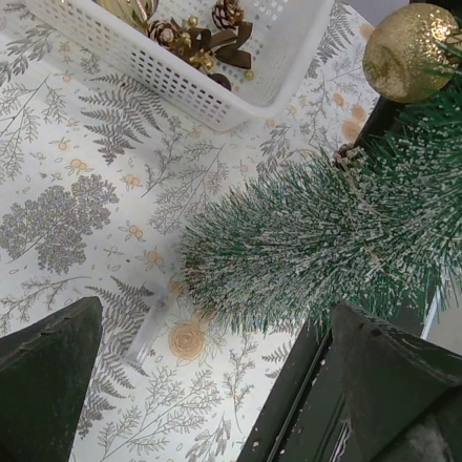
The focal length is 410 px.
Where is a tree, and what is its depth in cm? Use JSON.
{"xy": [446, 194], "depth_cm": 16.9}
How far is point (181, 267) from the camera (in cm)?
46.2
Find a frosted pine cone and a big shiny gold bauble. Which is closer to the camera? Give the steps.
Frosted pine cone: pixel (228, 16), depth ≈ 53.7 cm
Big shiny gold bauble: pixel (402, 51), depth ≈ 15.6 cm
Comparison: 15.6 < 53.7
Closer to the camera: big shiny gold bauble
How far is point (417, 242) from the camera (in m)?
0.192
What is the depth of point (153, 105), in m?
0.505
